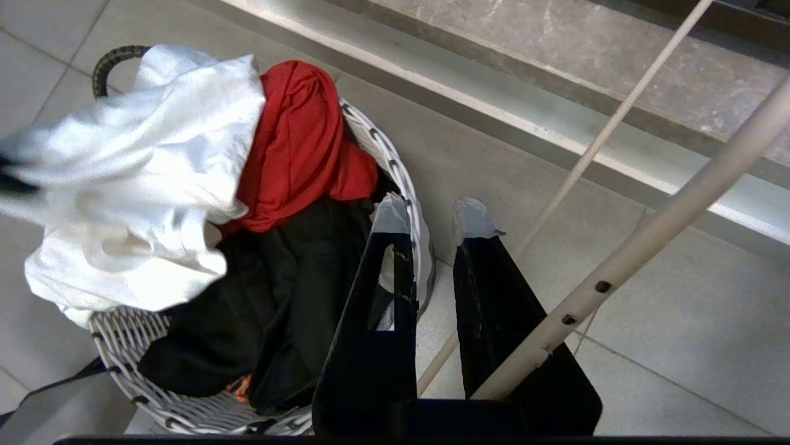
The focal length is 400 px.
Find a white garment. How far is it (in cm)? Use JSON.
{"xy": [136, 165], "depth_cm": 33.0}
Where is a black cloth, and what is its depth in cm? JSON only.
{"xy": [253, 328], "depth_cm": 39.0}
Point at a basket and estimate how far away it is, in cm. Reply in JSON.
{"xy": [124, 328], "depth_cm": 42.9}
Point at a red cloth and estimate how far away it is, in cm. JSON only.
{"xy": [308, 164], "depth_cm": 37.2}
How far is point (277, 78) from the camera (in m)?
0.363
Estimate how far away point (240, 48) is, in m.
0.812
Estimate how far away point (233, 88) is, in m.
0.340
